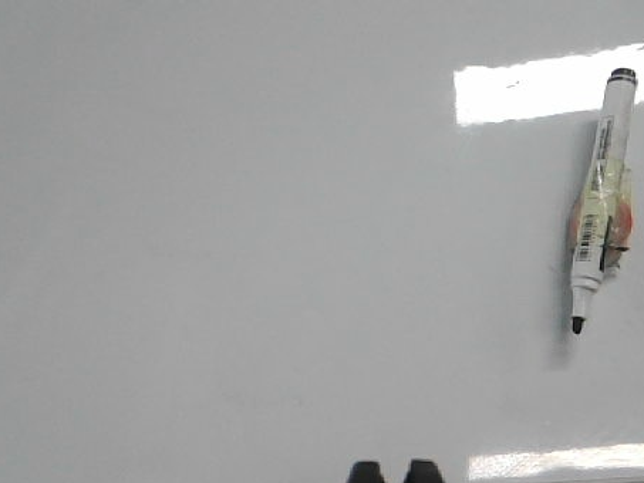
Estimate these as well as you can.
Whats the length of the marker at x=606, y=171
About 13.5 cm
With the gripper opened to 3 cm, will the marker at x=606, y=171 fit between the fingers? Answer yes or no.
Yes
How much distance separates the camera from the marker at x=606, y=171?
About 33.4 cm
